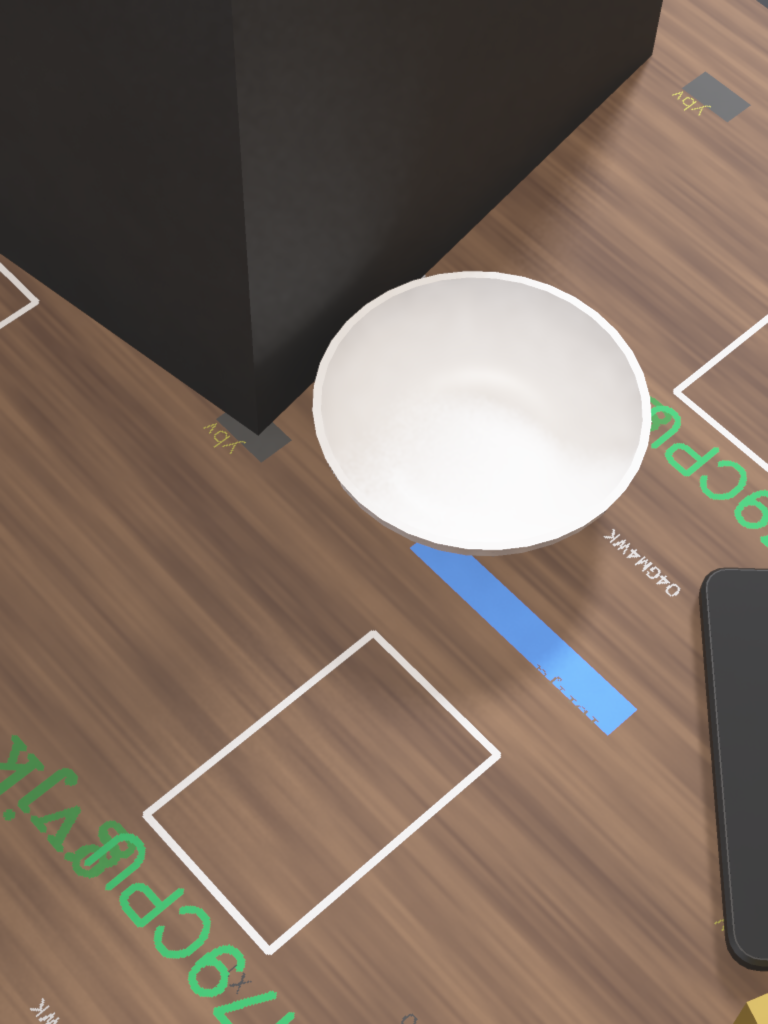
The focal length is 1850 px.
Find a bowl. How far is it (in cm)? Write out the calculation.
Pixel: (481, 412)
Edges: (313, 413), (650, 413)
Apparent size = 650 - 313 = 337 px
Physical size ≈ 12.1 cm
Distance from the camera = focal length * physical size / apparent size = 1850 * 12.1 / 337 = 66.4 cm
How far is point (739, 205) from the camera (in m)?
0.762
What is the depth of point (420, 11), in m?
0.608
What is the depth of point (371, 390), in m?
0.696
